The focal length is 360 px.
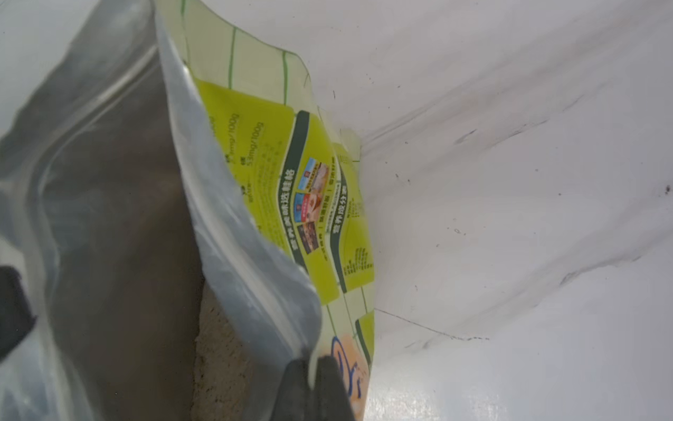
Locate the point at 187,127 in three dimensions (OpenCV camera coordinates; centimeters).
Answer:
(-3.4, -1.8, 7.6)

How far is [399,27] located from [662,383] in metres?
0.275

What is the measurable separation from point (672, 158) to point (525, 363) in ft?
0.511

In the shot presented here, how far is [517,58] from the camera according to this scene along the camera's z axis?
0.259 meters

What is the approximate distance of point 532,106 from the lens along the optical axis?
10.09 inches

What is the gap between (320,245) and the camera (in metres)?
0.151

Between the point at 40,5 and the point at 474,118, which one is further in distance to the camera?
the point at 40,5

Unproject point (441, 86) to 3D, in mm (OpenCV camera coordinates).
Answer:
(78, -88, 266)

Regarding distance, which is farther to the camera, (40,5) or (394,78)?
(40,5)

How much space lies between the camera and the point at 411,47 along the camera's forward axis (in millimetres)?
271

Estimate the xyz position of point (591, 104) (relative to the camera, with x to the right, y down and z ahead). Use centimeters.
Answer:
(17.5, -6.9, 25.1)

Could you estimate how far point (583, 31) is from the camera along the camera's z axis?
0.833 feet

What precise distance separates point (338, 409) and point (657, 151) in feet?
0.910

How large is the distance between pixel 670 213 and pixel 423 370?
0.184 metres

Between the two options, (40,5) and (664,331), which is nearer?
(664,331)

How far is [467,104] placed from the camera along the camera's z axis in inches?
10.33

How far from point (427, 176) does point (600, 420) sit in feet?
0.566

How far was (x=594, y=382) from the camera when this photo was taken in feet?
0.799

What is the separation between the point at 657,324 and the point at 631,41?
0.173 meters

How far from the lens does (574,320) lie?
247mm

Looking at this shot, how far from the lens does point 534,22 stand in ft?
0.848
